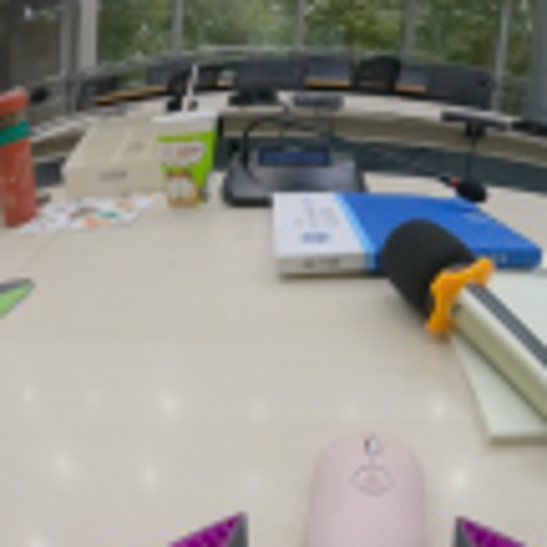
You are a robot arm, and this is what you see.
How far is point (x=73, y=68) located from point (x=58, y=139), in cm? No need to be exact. The distance is about 372 cm.
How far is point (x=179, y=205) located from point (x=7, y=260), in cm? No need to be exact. The distance is about 25 cm.
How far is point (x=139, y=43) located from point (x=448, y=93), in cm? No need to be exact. The distance is about 368 cm.
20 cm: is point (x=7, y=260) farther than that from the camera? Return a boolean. true
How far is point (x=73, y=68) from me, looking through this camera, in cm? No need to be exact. Its depth is about 450 cm.
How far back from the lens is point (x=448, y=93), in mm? That's 2832 mm.
